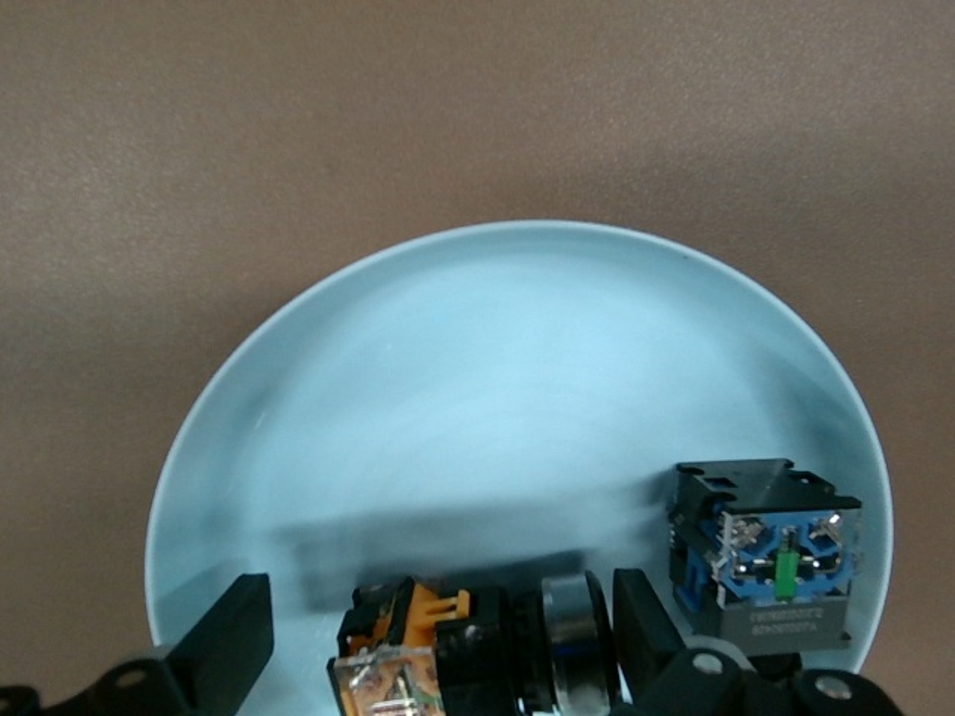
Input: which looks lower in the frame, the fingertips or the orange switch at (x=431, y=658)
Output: The orange switch at (x=431, y=658).
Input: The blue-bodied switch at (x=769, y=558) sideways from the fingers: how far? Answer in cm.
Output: Right 7.6 cm.
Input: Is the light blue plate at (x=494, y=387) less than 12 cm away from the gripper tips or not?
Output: Yes.
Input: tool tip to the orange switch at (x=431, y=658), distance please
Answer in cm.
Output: 3.3 cm.
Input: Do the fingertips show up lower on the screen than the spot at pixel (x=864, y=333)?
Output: Yes.
